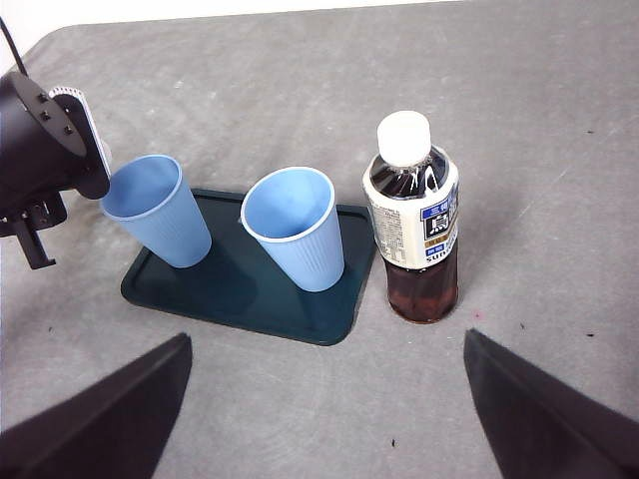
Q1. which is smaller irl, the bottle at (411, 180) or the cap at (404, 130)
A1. cap

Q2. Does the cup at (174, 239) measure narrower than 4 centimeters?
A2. No.

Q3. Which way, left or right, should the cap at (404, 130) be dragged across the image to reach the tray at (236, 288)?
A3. left

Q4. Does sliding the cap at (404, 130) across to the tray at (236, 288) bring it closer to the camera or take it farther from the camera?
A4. farther

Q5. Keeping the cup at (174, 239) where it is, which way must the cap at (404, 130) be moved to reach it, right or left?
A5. left

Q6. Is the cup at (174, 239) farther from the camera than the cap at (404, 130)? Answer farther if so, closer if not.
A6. farther

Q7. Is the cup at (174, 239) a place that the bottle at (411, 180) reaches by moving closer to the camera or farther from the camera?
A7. farther

